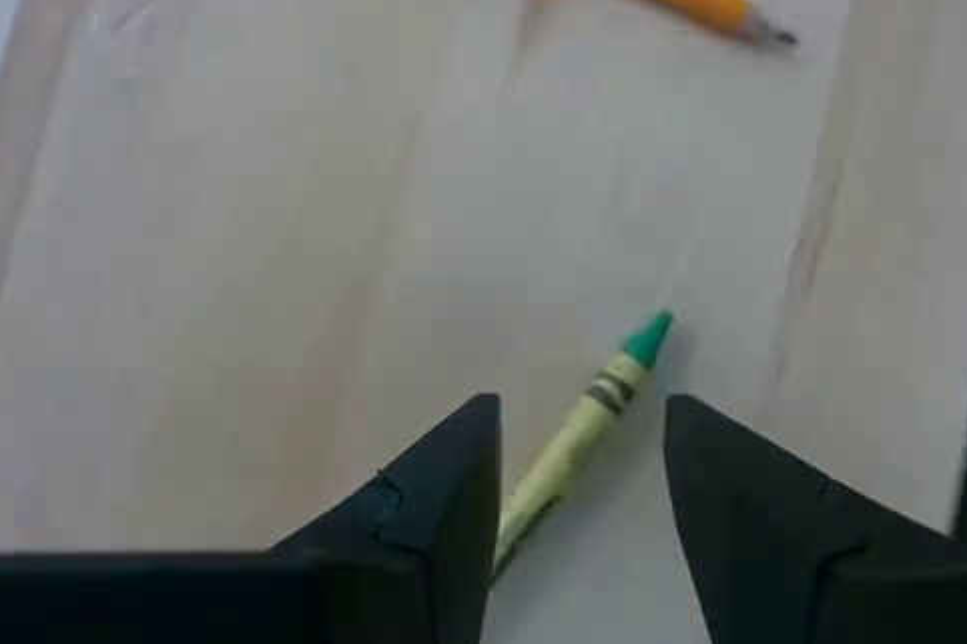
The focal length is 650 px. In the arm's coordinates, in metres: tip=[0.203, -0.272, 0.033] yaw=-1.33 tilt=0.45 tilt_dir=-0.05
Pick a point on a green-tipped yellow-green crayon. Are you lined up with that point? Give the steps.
Green-tipped yellow-green crayon: at (588, 422)
Going straight down, the gripper lands at: (560, 416)
Error right in the picture ≈ 0.005 m
Error up in the picture ≈ -0.001 m
Picture right, in the arm's axes = (cos(yaw), sin(yaw)) = (cos(-1.33), sin(-1.33)) = (0.238, -0.971)
Picture up, in the arm's axes = (-sin(yaw), cos(yaw)) = (0.971, 0.238)
Move = error right * picture right + error up * picture up = 0.005 * (0.238, -0.971) + (-0.001) * (0.971, 0.238) = (0.000, -0.005) m
Goal = tip + move = (0.203, -0.272) + (0.000, -0.005) = (0.203, -0.277) m
Distance to move = sqrt(0.000^2 + (-0.005)^2) = 0.005 m
Lined up (within 0.02 m)? 0.005 < 0.02, so yes
